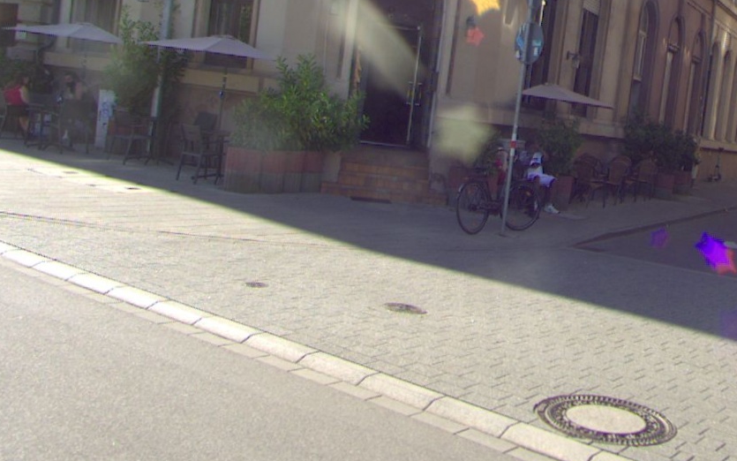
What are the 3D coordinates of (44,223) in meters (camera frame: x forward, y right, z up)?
(9.52, -3.08, 0.10)

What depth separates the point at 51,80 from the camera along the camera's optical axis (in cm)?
1977

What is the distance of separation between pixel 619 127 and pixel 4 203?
14187 millimetres

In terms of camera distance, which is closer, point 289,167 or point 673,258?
point 673,258

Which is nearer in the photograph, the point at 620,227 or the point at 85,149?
the point at 620,227

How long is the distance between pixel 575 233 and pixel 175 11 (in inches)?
334

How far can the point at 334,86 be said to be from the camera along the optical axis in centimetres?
1420

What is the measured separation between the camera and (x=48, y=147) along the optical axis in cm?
1657

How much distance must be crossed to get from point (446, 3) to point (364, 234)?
5.26 m

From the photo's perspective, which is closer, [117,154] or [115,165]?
[115,165]

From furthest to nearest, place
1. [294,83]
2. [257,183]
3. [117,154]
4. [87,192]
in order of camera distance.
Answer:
1. [117,154]
2. [294,83]
3. [257,183]
4. [87,192]

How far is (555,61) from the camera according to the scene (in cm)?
1728

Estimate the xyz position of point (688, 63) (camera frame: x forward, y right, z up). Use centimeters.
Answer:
(2545, 984, 493)

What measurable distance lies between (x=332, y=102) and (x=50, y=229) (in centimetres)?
552

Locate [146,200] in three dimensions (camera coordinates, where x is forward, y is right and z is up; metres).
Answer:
(11.58, -2.62, 0.39)

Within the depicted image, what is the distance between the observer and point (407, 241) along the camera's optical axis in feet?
35.4

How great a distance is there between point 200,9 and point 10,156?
3.89 m

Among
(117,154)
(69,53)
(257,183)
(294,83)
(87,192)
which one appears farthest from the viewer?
(69,53)

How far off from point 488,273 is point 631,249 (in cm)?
432

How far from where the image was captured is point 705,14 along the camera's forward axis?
26.3 meters

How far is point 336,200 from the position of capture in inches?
530

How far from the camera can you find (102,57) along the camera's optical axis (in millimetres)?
18538

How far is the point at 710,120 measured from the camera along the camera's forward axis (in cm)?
2915
